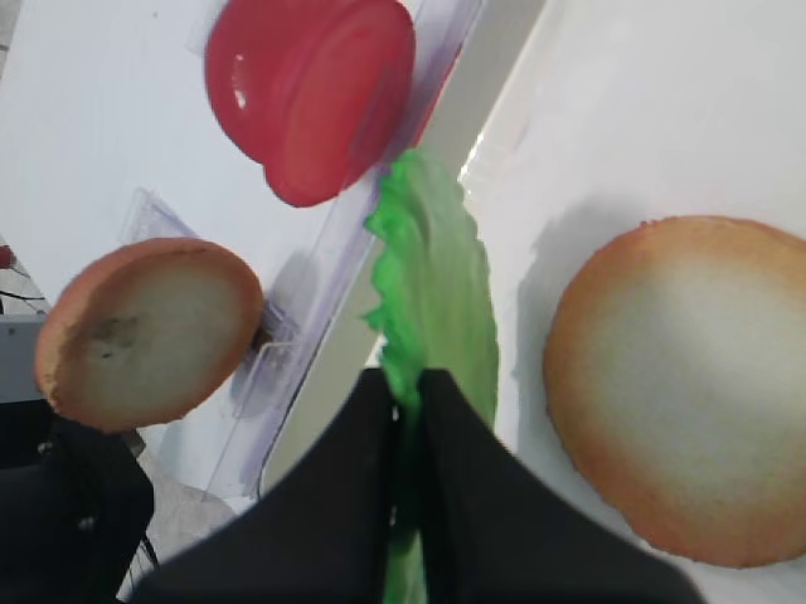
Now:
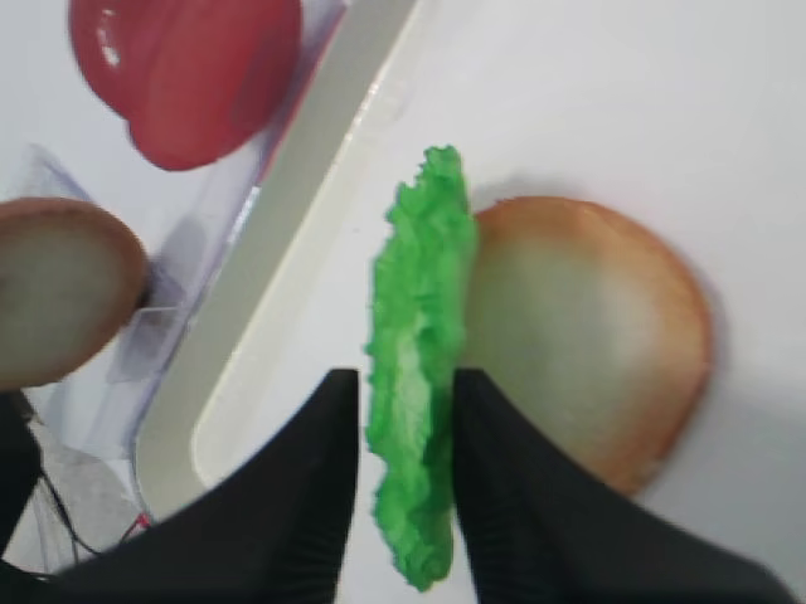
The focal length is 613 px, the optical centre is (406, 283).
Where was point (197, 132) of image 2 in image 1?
[322, 170]
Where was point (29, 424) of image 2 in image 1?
[140, 459]
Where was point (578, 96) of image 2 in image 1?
[724, 110]
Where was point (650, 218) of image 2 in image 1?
out of view
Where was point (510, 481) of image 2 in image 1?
on the gripper
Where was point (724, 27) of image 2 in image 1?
out of view
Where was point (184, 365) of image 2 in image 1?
[305, 400]
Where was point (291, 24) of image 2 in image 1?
[408, 59]
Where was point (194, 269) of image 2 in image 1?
[308, 304]
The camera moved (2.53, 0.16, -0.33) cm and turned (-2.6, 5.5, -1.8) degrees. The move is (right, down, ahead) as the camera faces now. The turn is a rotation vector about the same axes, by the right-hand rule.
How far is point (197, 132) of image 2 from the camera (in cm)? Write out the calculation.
Match in image 1: (322, 170)
Lens distortion: small
Without the rotation = (322, 170) rotated by (2.6, -5.5, 1.8) degrees = (264, 135)
Shift in x = 264 - 197 = 67 px
Pixels from centre = 264 - 406 = -142 px
Depth = (focal length · move right - pixels from centre · move ahead) / shift = (613 · 2.53 - (-142) · (-0.33)) / 67 = (1550.89 - 46.86) / 67 = 1504.03 / 67 = 22.4 cm
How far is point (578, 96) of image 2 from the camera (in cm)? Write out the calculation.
Match in image 1: (724, 110)
Lens distortion: small
Without the rotation = (724, 110) rotated by (2.6, -5.5, 1.8) degrees = (662, 97)
Shift in x = 662 - 578 = 84 px
Pixels from centre = 662 - 406 = 256 px
Depth = (focal length · move right - pixels from centre · move ahead) / shift = (613 · 2.53 - 256 · (-0.33)) / 84 = (1550.89 - (-84.48)) / 84 = 1635.37 / 84 = 19.5 cm
